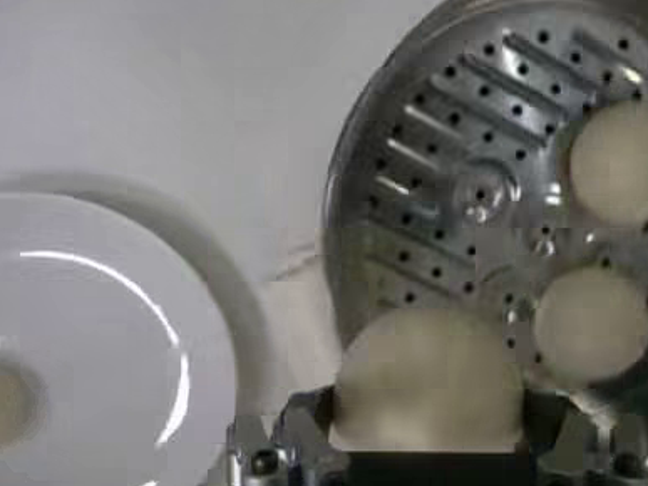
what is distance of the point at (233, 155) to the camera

Roughly 48.8 centimetres from the viewpoint.

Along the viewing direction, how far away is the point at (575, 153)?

Looks like 32.8 centimetres.

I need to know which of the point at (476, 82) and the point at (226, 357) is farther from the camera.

It's the point at (226, 357).

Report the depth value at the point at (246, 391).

52.1 centimetres or so.

